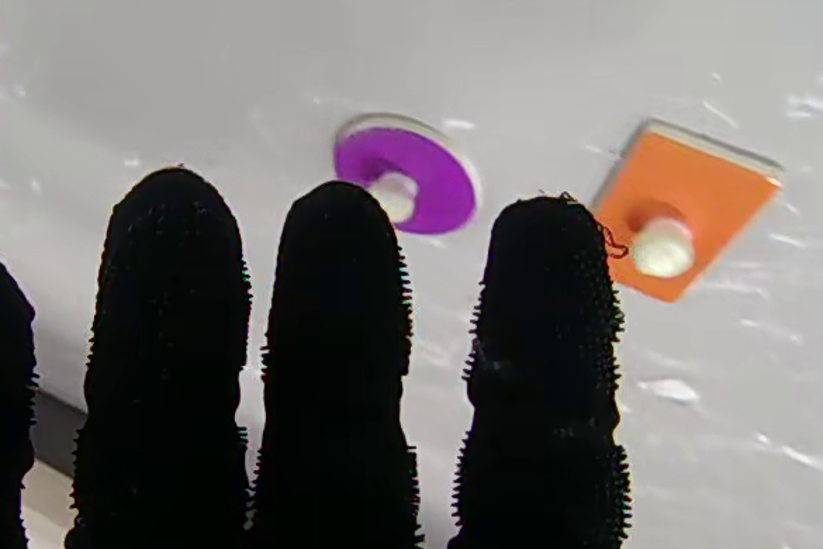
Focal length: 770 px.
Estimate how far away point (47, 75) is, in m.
0.25
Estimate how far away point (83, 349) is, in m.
0.48
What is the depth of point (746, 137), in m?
0.16
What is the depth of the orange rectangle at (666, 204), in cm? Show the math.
Physical size ~ 3.3 cm
Edge pixels: (611, 169), (729, 244)
Size in pixels = sqrt((729 - 611)**2 + (244 - 169)**2) = 140 px
Distance = focal length * physical size / size in pixels = 770 * 3.3 / 140 = 18.1 cm
